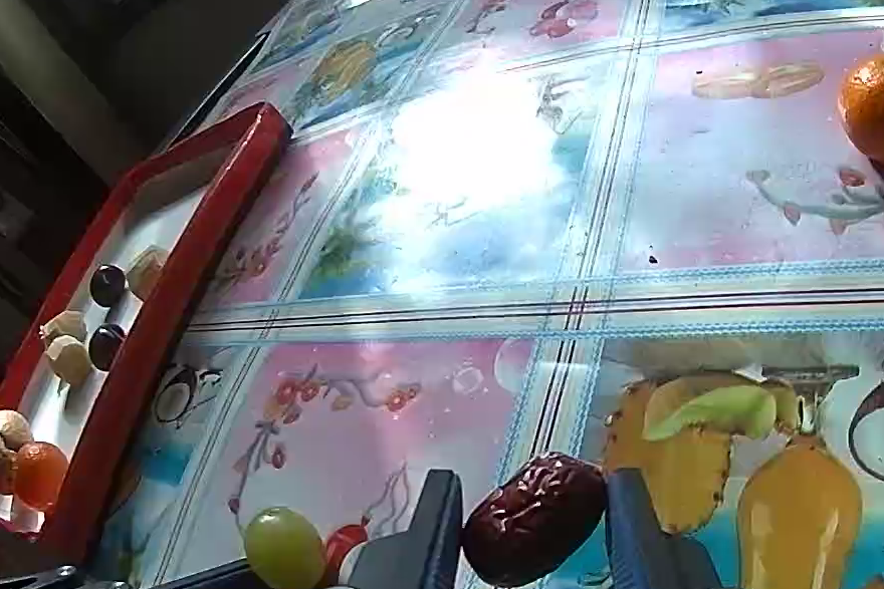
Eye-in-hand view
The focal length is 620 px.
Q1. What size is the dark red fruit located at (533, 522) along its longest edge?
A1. 3.1cm.

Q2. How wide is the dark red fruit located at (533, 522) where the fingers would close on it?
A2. 1.9cm.

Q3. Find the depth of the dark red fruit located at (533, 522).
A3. 11.4cm.

